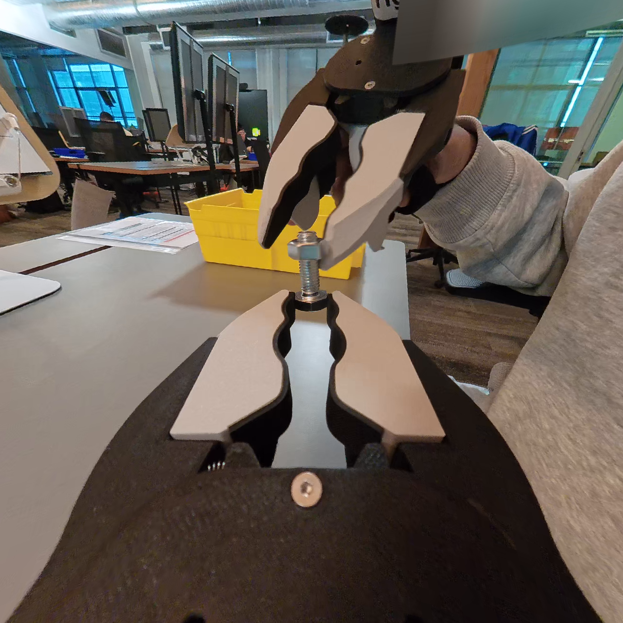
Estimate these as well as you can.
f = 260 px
Along the viewing direction, how far away is the spot at pixel (503, 145) in mm?
=> 247 millimetres
If you measured straight from the spot at pixel (344, 31) to the spot at pixel (503, 145) with a ruler, what would you get in mm?
=> 3547 millimetres
Which is nearest the camera out of the spot at pixel (532, 322) and the spot at pixel (469, 104)?
=> the spot at pixel (532, 322)
How much is the distance from the spot at pixel (196, 337) to the spot at pixel (532, 322) in mm?
=> 2094 millimetres
